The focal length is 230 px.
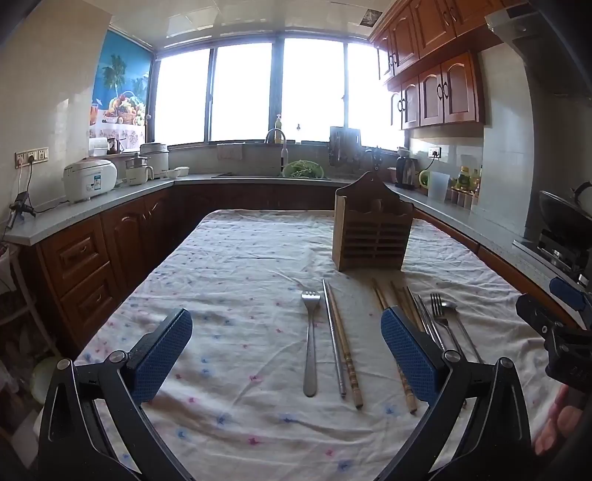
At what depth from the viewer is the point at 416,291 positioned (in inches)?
13.67

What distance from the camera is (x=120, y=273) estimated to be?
2.998 ft

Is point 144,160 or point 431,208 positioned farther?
point 144,160

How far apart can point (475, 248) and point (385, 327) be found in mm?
717

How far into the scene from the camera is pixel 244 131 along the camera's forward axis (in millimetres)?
1969

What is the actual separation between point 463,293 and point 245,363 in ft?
1.29

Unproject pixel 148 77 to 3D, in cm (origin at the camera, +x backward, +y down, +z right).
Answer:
(-159.7, -174.3, -143.1)

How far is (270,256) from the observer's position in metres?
0.47

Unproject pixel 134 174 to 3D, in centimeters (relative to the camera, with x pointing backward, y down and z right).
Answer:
(-126.1, -46.3, -101.8)

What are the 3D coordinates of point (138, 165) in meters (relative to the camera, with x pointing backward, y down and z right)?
(-1.260, -0.523, -0.993)

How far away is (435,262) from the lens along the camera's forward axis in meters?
0.45

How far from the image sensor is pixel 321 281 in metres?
0.38

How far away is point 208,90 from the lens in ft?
5.90

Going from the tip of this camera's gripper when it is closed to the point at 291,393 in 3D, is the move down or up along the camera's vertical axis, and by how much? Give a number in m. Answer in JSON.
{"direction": "down", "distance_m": 0.107}

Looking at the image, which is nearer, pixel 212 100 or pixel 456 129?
pixel 456 129

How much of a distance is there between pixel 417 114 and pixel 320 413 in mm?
1754

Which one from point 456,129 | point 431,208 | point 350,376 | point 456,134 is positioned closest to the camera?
point 350,376

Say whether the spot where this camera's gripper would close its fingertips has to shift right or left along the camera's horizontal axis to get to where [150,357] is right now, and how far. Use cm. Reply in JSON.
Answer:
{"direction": "left", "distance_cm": 4.9}

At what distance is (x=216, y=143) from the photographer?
196.4 cm

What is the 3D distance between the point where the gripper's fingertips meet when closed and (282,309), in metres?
0.19

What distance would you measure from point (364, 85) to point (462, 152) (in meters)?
1.20

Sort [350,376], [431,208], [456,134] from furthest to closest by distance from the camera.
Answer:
[456,134], [431,208], [350,376]

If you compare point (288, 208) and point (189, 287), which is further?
point (288, 208)

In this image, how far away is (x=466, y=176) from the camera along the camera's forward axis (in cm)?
104.6

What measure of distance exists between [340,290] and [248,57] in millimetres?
2369

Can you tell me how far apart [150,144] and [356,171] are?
169.5 centimetres

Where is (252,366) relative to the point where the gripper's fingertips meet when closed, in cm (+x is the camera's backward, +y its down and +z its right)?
(-8.2, 9.4, -3.4)
